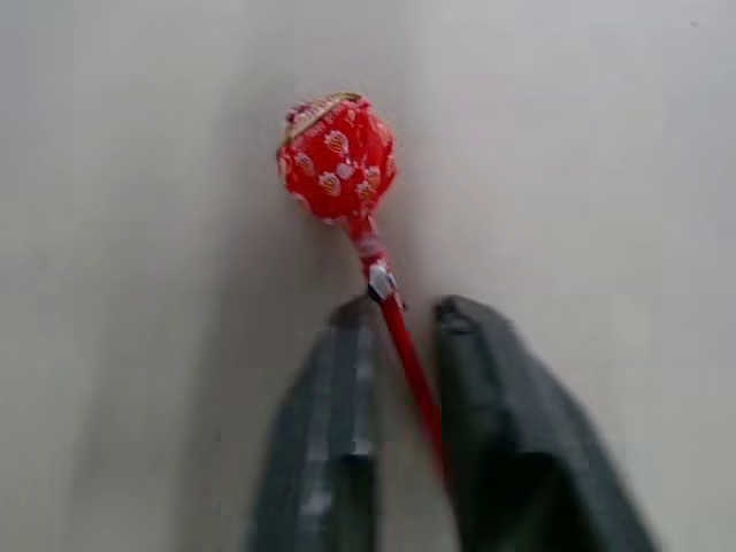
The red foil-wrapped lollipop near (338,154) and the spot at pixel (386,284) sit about 2.9cm from each other.
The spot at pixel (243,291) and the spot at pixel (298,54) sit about 6.7cm from each other.
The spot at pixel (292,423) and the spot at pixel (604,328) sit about 7.4cm from each other.
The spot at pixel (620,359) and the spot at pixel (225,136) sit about 10.8cm from each other.
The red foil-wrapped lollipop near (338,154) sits 9.6cm from the camera.
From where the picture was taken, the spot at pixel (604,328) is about 10.1cm away.
